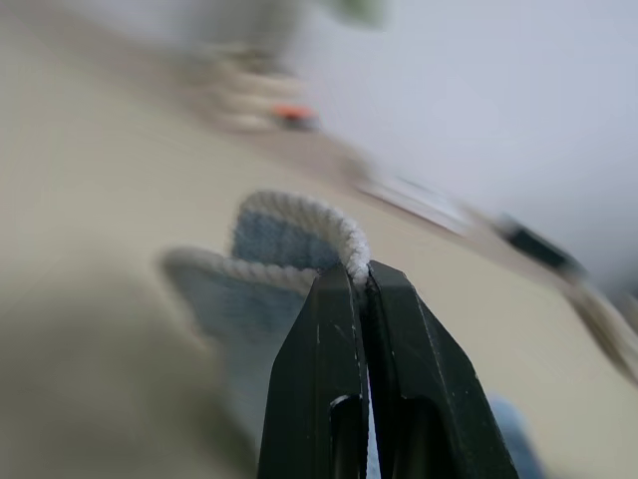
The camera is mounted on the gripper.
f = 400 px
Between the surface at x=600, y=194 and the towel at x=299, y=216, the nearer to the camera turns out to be the towel at x=299, y=216.
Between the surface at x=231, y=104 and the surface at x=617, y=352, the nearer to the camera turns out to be the surface at x=231, y=104.
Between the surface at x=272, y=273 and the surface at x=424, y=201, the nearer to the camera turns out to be the surface at x=272, y=273.
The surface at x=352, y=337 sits 7 centimeters from the camera.
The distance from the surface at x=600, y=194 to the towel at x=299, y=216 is 93 centimeters.
